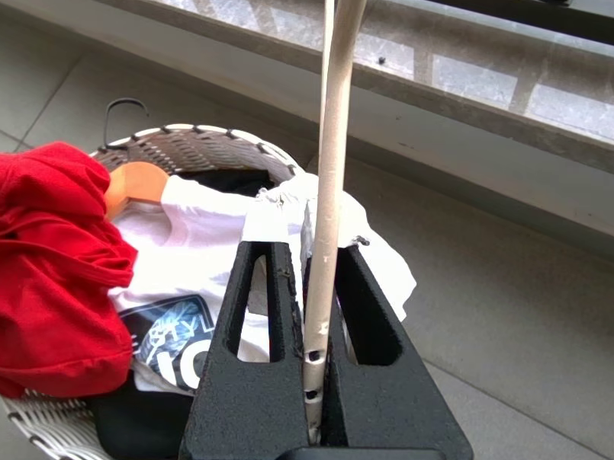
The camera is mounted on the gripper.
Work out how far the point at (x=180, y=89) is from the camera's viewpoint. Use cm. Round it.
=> 94
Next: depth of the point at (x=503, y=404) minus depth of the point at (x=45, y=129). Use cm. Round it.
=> -31
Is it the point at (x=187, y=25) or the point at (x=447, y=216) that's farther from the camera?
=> point at (x=447, y=216)
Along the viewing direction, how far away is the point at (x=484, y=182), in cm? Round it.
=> 67
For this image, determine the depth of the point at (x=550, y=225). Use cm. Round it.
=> 69
